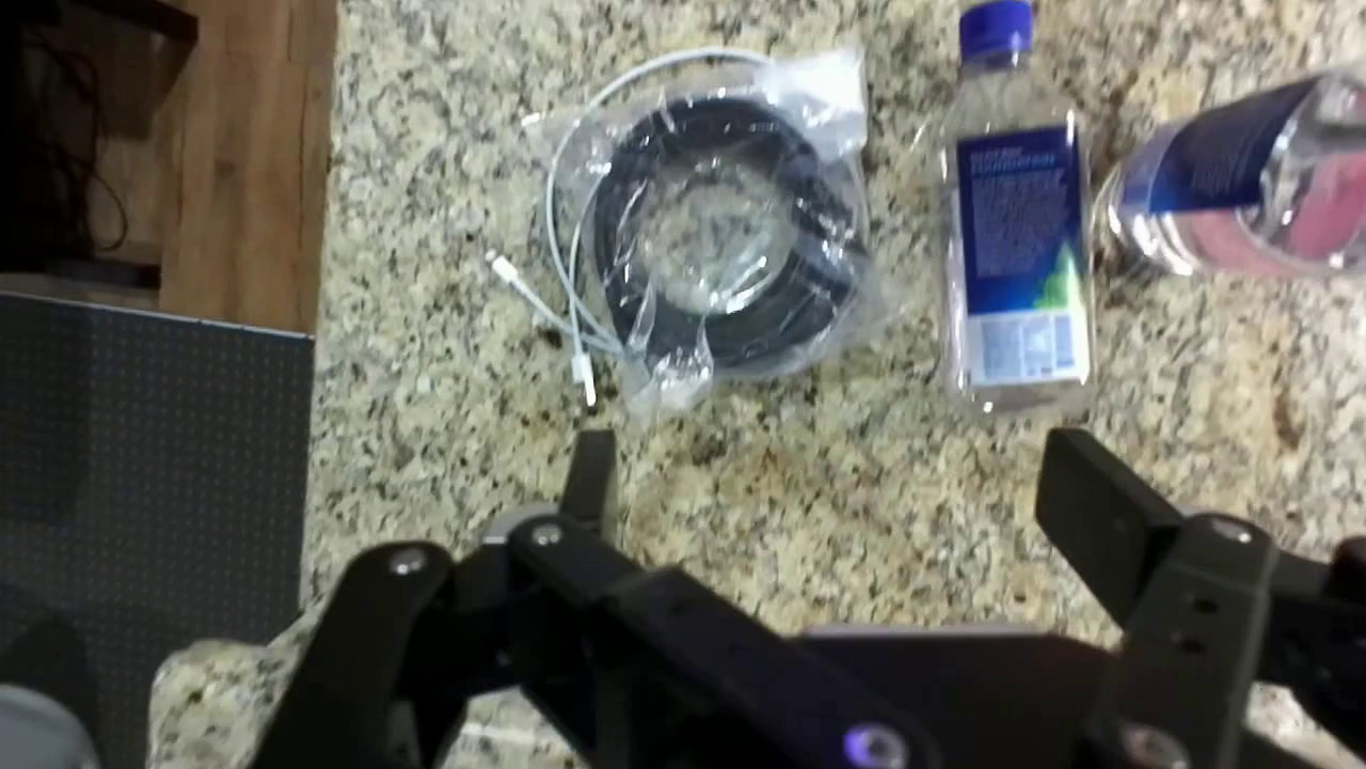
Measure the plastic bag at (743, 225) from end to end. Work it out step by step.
True size ≈ 16.1 cm
Endpoints: (557, 268), (866, 198)
Size in pixels = √((866 - 557)² + (268 - 198)²) = 317 px
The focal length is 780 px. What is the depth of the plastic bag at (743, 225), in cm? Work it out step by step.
Depth = focal length × true size / size in pixels = 780 × 16.1 / 317 = 39.6 cm
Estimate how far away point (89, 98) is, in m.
1.28
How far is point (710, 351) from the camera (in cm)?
38.2
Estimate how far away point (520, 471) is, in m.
0.43
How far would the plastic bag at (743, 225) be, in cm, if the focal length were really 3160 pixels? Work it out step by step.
Depth = focal length × true size / size in pixels = 3160 × 16.1 / 317 = 160.5 cm
